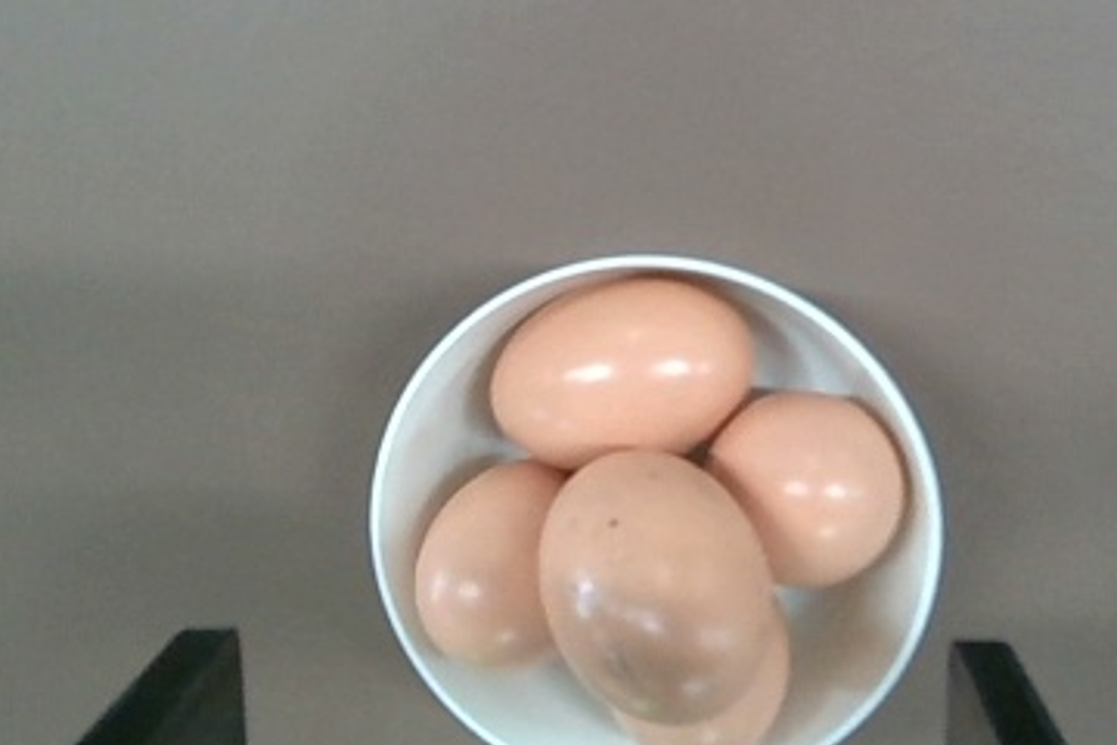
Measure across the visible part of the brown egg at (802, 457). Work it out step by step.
Real size ≈ 4.0 cm
Edge pixels: (766, 397), (867, 565)
Apparent size = √((867 − 766)² + (565 − 397)²) = 196 px
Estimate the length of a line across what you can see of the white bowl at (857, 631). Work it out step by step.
Real size ≈ 12.0 cm
Edge pixels: (456, 329), (855, 728)
Apparent size = √((855 − 456)² + (728 − 329)²) = 564 px
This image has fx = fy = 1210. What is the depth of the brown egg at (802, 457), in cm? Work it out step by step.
Distance from the camera = focal length × real size ÷ apparent size = 1210 × 4.0 ÷ 196 = 24.7 cm
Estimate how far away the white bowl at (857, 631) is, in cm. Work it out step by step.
Distance from the camera = focal length × real size ÷ apparent size = 1210 × 12.0 ÷ 564 = 25.7 cm
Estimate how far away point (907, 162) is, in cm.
28.2
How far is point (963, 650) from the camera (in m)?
0.141
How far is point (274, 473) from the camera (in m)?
0.304
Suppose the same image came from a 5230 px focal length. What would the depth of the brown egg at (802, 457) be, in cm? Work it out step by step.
Distance from the camera = focal length × real size ÷ apparent size = 5230 × 4.0 ÷ 196 = 106.7 cm
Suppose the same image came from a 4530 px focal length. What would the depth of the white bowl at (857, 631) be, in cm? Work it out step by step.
Distance from the camera = focal length × real size ÷ apparent size = 4530 × 12.0 ÷ 564 = 96.4 cm
